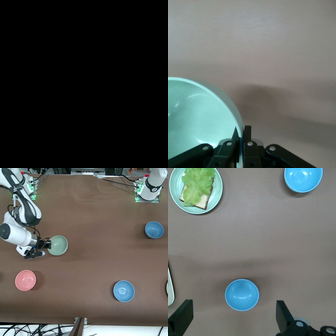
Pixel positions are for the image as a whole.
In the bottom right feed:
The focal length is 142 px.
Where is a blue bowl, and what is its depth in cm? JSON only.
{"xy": [242, 295], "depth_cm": 59.9}
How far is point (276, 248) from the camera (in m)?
0.582
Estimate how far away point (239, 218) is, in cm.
56.5
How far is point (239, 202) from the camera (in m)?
0.556
